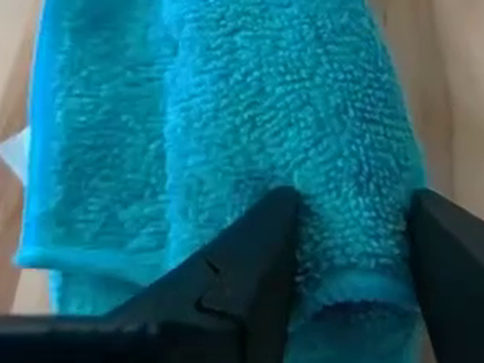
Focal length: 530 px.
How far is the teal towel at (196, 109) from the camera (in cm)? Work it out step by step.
Real size ~ 8.4 cm
Endpoints: (31, 102), (406, 118)
Size in the image = sqrt((406 - 31)**2 + (118 - 102)**2) = 375 px
Depth = focal length * real size / size in the image = 530 * 8.4 / 375 = 11.9 cm
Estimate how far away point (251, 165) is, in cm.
10.3
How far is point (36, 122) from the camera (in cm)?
11.7
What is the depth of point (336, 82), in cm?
10.8
